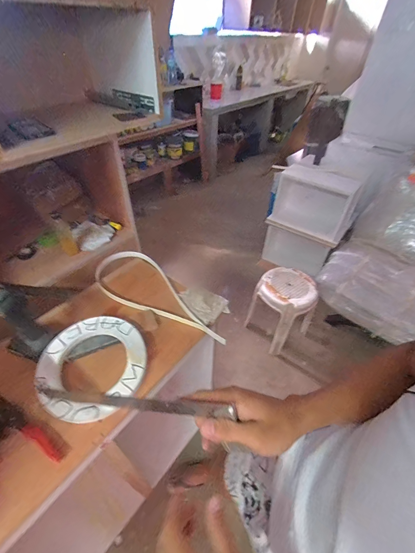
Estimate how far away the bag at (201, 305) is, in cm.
78.2
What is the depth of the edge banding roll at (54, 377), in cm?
62.1
